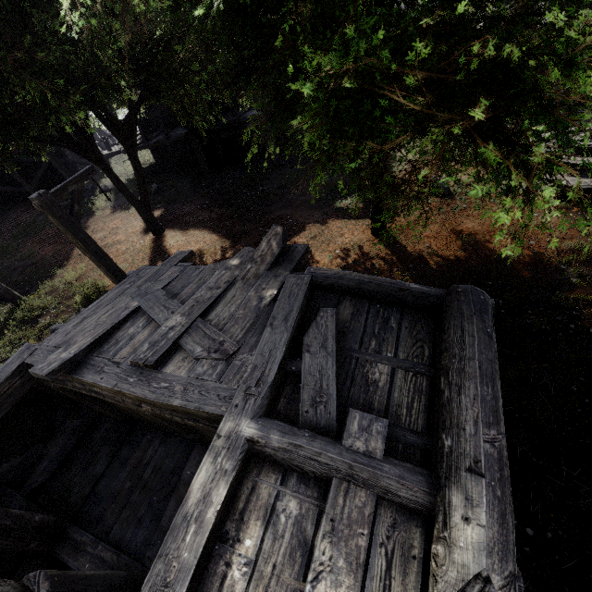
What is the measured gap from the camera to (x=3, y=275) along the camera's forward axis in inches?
574

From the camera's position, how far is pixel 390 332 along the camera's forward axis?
3723mm

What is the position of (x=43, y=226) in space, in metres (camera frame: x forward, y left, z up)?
(18.11, 15.42, 4.27)

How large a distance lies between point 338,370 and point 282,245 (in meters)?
2.75

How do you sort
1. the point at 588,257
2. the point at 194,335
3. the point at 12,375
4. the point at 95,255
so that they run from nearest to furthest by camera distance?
the point at 194,335 < the point at 12,375 < the point at 95,255 < the point at 588,257

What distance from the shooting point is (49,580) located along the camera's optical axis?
3396mm

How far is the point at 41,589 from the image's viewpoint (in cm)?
336

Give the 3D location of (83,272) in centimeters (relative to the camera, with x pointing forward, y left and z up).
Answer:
(1315, 943, 105)

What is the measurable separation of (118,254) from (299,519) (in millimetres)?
14212

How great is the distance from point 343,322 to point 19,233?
23.1 metres

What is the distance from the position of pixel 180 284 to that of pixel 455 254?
771 cm

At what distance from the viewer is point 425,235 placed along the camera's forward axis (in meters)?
9.72

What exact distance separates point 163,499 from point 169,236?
1082cm

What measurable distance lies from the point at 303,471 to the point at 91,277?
1354cm

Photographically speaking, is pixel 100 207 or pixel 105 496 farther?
pixel 100 207

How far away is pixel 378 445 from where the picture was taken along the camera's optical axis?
9.11 feet

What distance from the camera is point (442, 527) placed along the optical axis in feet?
7.42

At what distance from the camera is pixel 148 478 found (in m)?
6.21

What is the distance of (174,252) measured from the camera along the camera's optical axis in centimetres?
1266

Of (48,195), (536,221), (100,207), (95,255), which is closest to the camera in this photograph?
(48,195)

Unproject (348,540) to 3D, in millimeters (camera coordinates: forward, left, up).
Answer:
(2420, -427, -2000)

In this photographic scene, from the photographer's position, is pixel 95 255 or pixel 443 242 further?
pixel 443 242

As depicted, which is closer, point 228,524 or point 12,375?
point 228,524
